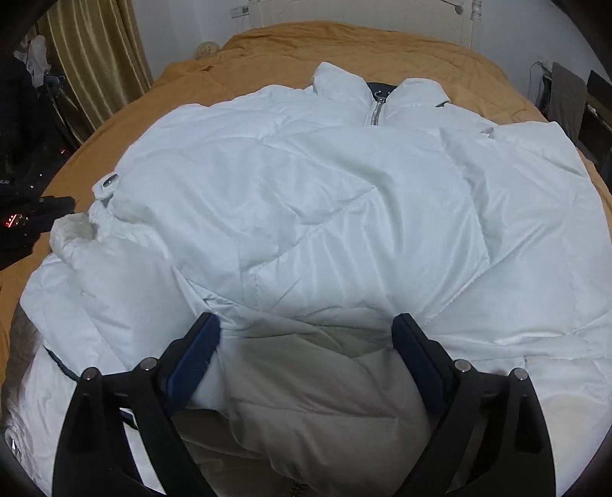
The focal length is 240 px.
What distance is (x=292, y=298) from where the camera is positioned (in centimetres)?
11.9

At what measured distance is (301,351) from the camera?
109mm

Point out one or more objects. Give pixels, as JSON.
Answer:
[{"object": "bed", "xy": [383, 42]}]

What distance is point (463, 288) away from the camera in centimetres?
11.7

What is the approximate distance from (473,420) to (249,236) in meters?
0.13

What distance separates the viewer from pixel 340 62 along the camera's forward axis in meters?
0.50

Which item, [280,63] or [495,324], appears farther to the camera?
[280,63]

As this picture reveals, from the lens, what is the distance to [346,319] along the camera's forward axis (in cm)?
11.7

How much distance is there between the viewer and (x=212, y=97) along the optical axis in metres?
0.40

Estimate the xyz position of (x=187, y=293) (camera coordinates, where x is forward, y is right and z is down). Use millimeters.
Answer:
(122, -68, 23)

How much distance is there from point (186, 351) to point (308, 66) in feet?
2.21

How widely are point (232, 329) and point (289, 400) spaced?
0.05m

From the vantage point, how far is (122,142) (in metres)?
0.34

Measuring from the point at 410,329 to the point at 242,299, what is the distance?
86mm

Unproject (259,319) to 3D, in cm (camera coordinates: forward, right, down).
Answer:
(11.6, -2.3, 3.4)

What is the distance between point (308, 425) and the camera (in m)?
0.09

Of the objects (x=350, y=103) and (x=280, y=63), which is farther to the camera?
(x=280, y=63)

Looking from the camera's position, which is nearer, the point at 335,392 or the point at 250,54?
the point at 335,392
